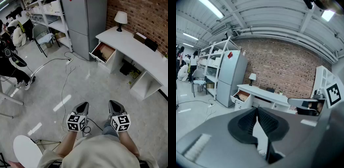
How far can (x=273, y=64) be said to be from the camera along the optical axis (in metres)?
1.45

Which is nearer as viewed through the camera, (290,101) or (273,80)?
(290,101)

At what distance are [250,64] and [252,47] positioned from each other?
0.69 m

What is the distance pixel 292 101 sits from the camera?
130 millimetres

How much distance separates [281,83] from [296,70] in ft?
2.07

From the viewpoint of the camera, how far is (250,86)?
1.33 m

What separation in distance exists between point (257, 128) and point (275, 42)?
255.1cm

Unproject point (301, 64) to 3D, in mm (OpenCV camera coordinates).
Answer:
(1332, -635, 1281)

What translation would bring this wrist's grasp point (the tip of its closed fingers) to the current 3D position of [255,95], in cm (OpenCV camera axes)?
(-9.4, 17.6, 89.7)

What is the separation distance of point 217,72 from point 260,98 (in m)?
1.49

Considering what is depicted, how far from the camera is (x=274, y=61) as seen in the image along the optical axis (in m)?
1.44

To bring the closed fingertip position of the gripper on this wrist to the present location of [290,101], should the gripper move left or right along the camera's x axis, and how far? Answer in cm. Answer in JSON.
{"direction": "right", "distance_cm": 9.1}

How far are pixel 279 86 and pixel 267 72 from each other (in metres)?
0.55

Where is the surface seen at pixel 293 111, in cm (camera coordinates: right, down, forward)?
(113.6, 92.3, 135.4)

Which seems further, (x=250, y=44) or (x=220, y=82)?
(x=250, y=44)

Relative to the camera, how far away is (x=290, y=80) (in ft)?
4.52

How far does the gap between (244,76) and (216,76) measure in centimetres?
89.0

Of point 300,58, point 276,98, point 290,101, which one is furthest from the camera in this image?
point 300,58

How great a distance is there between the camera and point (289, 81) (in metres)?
1.38

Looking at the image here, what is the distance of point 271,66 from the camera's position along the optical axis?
1.47m

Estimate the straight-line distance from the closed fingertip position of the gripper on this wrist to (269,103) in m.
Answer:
1.45

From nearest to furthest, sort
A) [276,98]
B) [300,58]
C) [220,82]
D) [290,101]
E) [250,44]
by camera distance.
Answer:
1. [290,101]
2. [276,98]
3. [220,82]
4. [300,58]
5. [250,44]

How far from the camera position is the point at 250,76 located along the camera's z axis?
4.517 feet

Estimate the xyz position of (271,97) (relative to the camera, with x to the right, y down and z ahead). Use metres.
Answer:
(0.229, 0.268, 0.971)

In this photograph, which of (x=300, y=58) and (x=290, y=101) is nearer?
(x=290, y=101)

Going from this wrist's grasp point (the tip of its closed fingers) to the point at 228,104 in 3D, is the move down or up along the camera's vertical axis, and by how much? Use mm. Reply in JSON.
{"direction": "down", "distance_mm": 500}

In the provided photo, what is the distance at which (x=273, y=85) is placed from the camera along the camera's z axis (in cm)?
147.6
